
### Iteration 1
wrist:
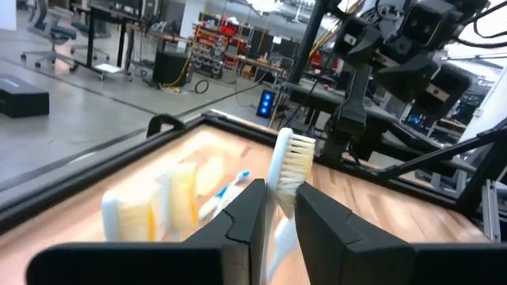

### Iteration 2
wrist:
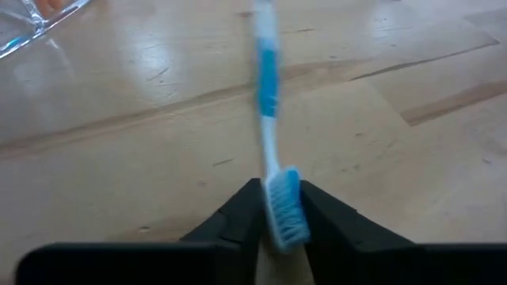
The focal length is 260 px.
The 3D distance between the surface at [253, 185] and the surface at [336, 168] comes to 0.05 m.
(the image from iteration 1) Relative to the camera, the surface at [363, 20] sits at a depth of 0.37 m.
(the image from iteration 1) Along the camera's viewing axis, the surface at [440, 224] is 0.56 m out.
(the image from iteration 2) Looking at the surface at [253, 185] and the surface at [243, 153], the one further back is the surface at [243, 153].
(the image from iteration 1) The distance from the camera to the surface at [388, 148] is 0.95 m.
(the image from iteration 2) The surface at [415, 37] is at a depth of 0.20 m.
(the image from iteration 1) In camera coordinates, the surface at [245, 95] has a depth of 5.52 m.
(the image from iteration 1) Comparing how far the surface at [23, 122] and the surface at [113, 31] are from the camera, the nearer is the surface at [23, 122].
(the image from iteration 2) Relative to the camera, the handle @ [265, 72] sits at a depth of 0.15 m.
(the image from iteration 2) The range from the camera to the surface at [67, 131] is 0.11 m.
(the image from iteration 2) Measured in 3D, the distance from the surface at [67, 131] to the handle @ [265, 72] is 0.10 m.
